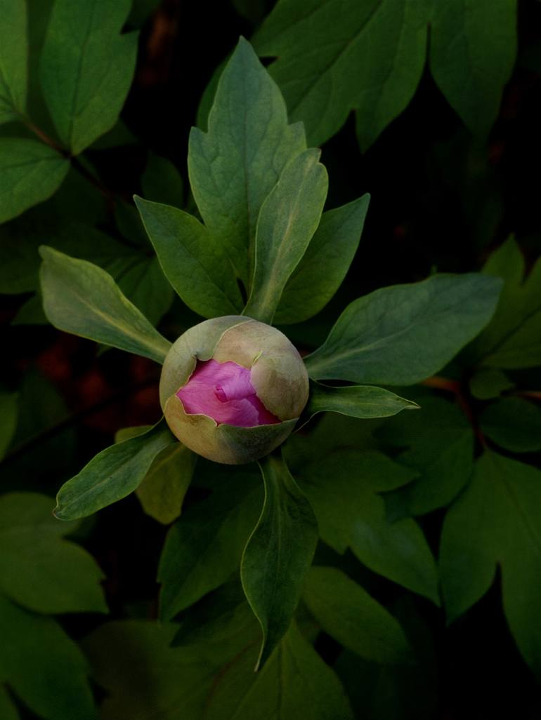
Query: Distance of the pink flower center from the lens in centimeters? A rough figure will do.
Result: 25
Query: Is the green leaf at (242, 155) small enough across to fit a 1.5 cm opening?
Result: no
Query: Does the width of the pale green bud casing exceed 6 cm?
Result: no
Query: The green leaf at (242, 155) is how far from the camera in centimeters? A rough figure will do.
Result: 30
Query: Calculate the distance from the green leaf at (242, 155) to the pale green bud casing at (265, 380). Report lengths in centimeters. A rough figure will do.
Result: 8
